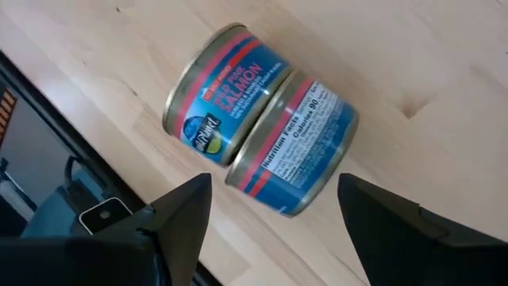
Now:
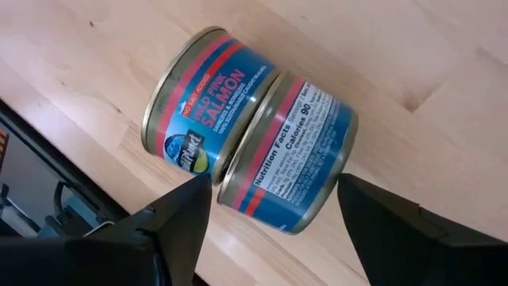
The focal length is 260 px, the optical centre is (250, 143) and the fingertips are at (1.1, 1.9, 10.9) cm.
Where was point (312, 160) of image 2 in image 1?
[315, 148]
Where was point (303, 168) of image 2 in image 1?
[307, 155]
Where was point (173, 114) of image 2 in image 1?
[195, 97]
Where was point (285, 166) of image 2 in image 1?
[291, 152]
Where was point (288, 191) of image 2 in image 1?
[291, 175]
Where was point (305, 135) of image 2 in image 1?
[311, 126]
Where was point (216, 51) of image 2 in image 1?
[237, 45]
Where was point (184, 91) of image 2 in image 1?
[207, 78]
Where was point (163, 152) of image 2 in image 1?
[180, 132]
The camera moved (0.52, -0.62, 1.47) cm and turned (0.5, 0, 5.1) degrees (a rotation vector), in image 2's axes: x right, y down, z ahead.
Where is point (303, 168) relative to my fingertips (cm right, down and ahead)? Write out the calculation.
Match in image 1: (307, 155)
Lens distortion: small
Without the rotation = (307, 155) rotated by (-0.5, 0, -5.1) degrees = (308, 152)
Shift in y = 152 − 168 = -16 px
Pixels from centre = 152 − 143 = 9 px
Depth = (focal length × move down − pixels from centre × move ahead) / shift = (260 × (-0.62) − 9 × 1.47) / (-16) = (-161.2 − 13.23) / (-16) = -174.43 / (-16) = 10.9 cm
Right of the camera = (x − centre x) × depth / focal length = (303 − 250) × 10.9 / 260 = 2.2 cm
Down from the camera = (y − centre y) × depth / focal length = (168 − 143) × 10.9 / 260 = 1.0 cm
From the fingertips = (right, down, depth) − fingertips = (2.2, 1.0, 10.9) − (1.1, 1.9, 10.9) = (1.1, -0.9, 0.0) cm
Between the fingers? yes
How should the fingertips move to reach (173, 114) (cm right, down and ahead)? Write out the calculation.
Match in image 1: (195, 97)
Lens distortion: small
Without the rotation = (195, 97) rotated by (-0.5, 0, -5.1) degrees = (191, 104)
Shift in x = 191 − 173 = 18 px
Pixels from centre = 191 − 250 = -59 px
Depth = (focal length × move right − pixels from centre × move ahead) / shift = (260 × 0.52 − (-59) × 1.47) / 18 = (135.2 − (-86.73)) / 18 = 221.93 / 18 = 12.3 cm
Right of the camera = (x − centre x) × depth / focal length = (173 − 250) × 12.3 / 260 = -3.6 cm
Down from the camera = (y − centre y) × depth / focal length = (114 − 143) × 12.3 / 260 = -1.4 cm
From the fingertips = (right, down, depth) − fingertips = (-3.6, -1.4, 12.3) − (1.1, 1.9, 10.9) = (-4.7, -3.3, 1.4) cm
Between the fingers? no
